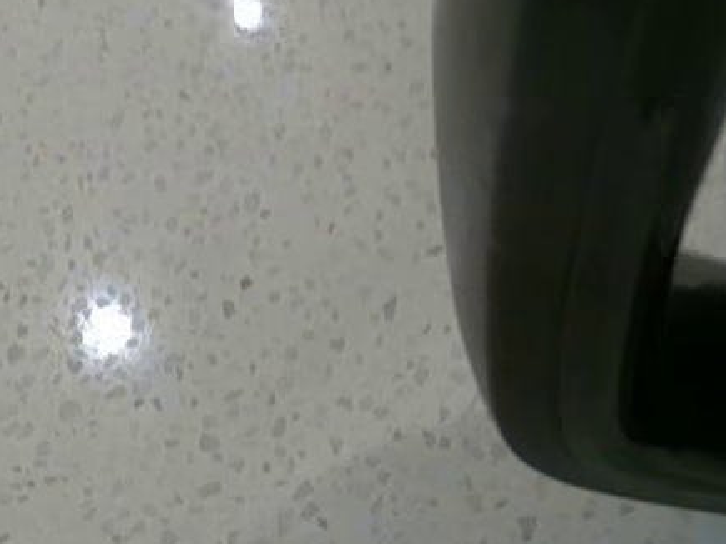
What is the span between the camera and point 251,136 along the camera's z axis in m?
0.269

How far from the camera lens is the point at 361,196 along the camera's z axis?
0.845ft

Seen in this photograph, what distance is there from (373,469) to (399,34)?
0.114 meters

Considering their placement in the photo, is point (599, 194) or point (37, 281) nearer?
point (599, 194)

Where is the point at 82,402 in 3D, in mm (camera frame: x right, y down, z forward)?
(-63, 29, 240)

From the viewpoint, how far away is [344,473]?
22.8 centimetres

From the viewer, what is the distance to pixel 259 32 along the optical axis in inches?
11.22

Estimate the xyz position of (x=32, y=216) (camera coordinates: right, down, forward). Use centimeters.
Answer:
(-8.3, -1.4, 26.5)

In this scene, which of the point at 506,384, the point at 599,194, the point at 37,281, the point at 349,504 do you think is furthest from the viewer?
the point at 37,281

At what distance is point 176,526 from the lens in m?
0.225

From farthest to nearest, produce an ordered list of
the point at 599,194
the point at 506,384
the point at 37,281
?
the point at 37,281
the point at 506,384
the point at 599,194

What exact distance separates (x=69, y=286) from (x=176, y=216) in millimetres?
30

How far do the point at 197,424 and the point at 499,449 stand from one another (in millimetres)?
63

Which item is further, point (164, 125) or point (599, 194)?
point (164, 125)

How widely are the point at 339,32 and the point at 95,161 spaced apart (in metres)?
0.072

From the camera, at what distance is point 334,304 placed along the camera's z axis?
24.5 centimetres

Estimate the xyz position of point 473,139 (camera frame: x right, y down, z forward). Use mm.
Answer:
(9, -11, 88)

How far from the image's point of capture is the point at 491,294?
10.0cm

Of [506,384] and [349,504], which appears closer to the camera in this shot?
[506,384]

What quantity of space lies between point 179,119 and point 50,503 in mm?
100

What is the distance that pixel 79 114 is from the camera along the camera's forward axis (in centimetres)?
27.8

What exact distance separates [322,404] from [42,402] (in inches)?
2.50

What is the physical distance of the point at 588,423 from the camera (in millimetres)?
118
